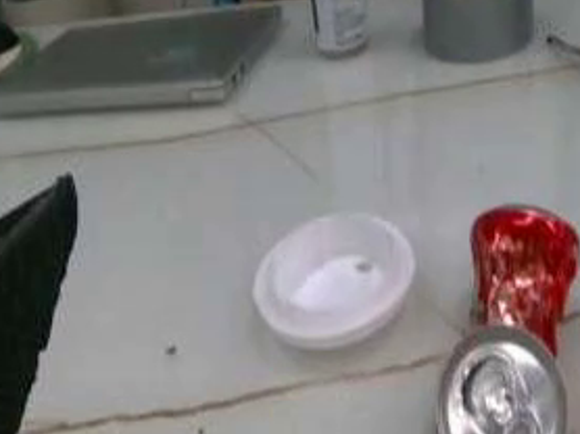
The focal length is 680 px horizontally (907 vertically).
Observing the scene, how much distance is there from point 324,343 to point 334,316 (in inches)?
0.49

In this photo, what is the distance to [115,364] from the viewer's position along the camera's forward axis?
406mm

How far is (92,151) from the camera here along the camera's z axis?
24.94 inches

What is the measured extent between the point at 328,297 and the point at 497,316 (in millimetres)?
105

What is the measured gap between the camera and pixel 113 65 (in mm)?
742

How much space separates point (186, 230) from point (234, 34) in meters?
0.297

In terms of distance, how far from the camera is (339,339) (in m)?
0.359

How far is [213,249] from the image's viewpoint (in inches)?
18.73

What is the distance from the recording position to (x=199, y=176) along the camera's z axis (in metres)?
0.560

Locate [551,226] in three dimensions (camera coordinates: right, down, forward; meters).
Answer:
(0.132, 0.003, 0.337)

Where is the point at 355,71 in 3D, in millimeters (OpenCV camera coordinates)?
(64, -105, 651)

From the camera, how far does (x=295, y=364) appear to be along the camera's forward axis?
377 millimetres

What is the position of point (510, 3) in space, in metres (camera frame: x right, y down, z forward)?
(0.199, -0.145, 0.603)

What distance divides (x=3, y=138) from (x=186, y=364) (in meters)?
0.409

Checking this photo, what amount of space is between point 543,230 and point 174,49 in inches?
19.83

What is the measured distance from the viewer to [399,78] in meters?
0.621

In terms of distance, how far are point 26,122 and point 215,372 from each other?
44.6 cm

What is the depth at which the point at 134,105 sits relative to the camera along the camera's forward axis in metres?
0.684
